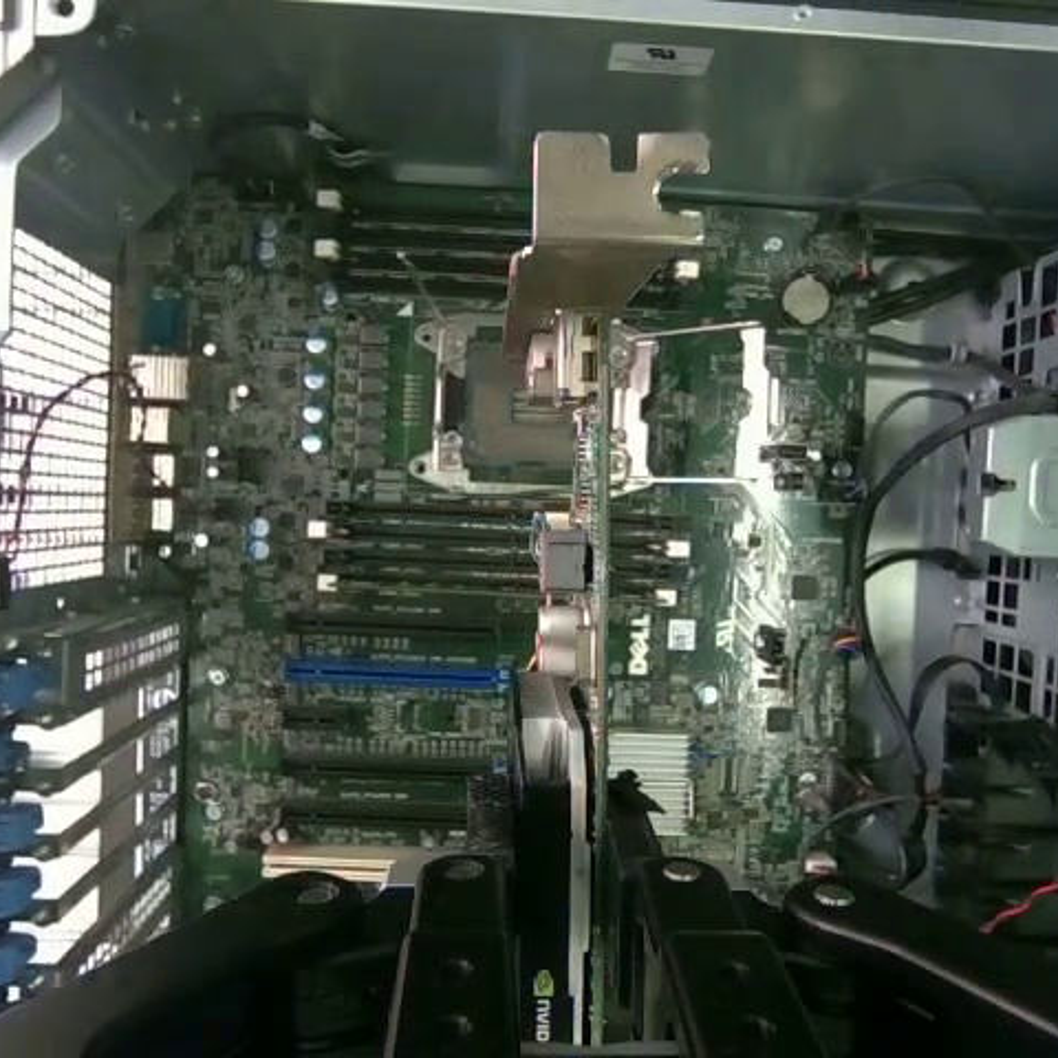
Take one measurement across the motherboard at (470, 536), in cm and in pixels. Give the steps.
Physical size ≈ 29.1 cm
Edge pixels: (162, 546), (845, 525)
Apparent size = √((845 - 162)² + (546 - 525)²) = 683 px
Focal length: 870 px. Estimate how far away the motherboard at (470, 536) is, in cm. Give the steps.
Depth = focal length × physical size / apparent size = 870 × 29.1 / 683 = 37.1 cm
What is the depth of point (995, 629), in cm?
37.7
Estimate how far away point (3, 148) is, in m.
0.230
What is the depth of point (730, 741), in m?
0.376
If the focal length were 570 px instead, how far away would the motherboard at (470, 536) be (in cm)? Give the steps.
Depth = focal length × physical size / apparent size = 570 × 29.1 / 683 = 24.3 cm
